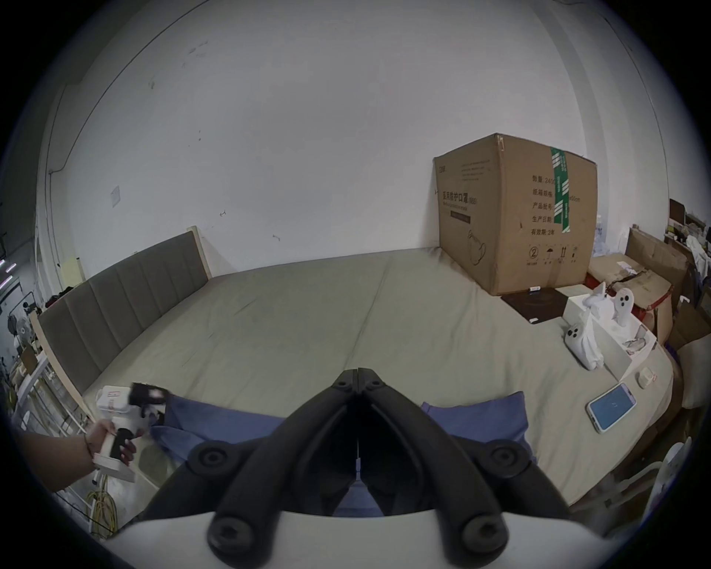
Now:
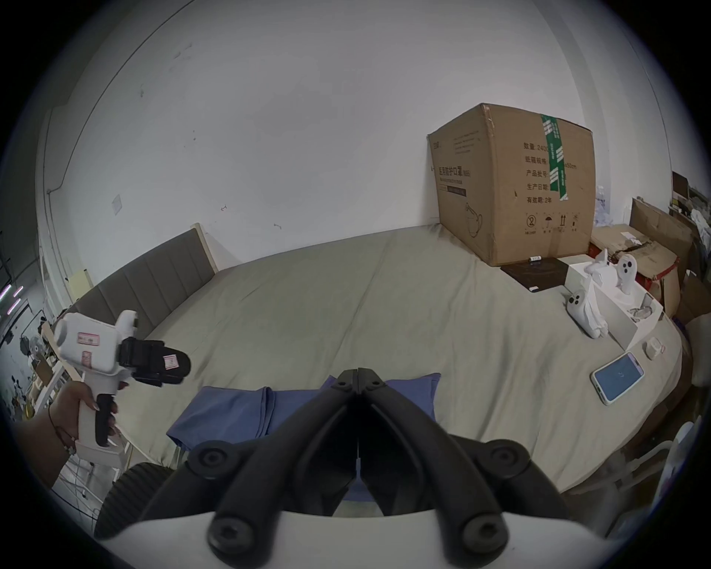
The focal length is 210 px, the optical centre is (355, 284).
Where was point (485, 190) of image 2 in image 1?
[491, 220]
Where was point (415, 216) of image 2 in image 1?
[415, 238]
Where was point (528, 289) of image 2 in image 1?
[528, 320]
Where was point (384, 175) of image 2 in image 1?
[389, 195]
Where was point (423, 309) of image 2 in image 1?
[426, 337]
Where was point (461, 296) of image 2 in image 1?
[464, 325]
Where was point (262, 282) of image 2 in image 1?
[258, 295]
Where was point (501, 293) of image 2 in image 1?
[501, 324]
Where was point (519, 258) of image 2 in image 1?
[519, 288]
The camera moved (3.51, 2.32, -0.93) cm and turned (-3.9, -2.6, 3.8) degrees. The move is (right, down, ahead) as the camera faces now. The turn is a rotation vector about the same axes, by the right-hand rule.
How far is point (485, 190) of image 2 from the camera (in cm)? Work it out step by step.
Match in image 1: (491, 220)
Lens distortion: too large to triangulate
Depth ≈ 51.6 cm
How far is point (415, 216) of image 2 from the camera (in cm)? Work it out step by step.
Match in image 1: (415, 238)
Lens distortion: small
Without the rotation = (415, 238) rotated by (3.9, 2.6, -3.8) degrees = (423, 218)
Disparity in x = 423 - 415 = 8 px, too small to triangulate
Depth ≈ 110.1 cm
